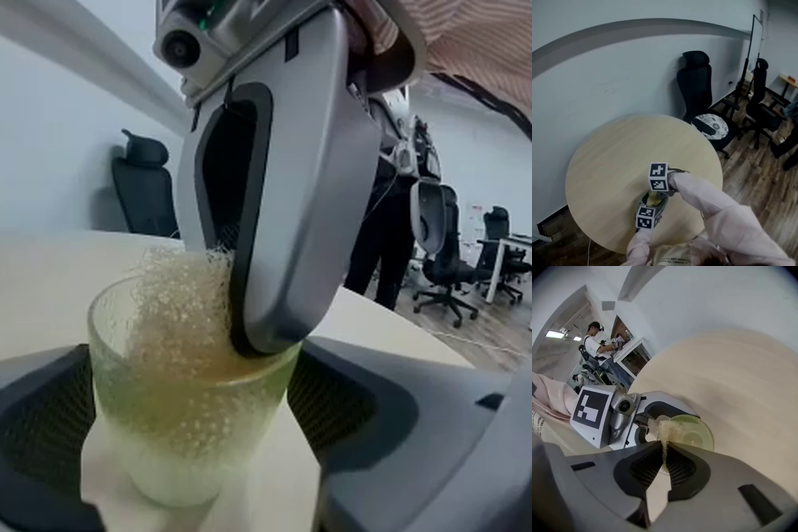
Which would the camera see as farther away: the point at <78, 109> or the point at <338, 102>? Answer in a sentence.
The point at <78, 109> is the more distant one.
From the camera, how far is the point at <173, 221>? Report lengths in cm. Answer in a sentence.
I'd estimate 122.8 cm.
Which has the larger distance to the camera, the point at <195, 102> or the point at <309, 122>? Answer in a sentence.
That would be the point at <195, 102>.
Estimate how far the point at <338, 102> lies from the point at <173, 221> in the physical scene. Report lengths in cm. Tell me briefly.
128.2 cm
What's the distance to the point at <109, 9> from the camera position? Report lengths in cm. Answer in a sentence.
That's 43.2 cm.
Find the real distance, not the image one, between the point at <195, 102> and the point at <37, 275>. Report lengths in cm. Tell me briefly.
Looks like 34.1 cm.
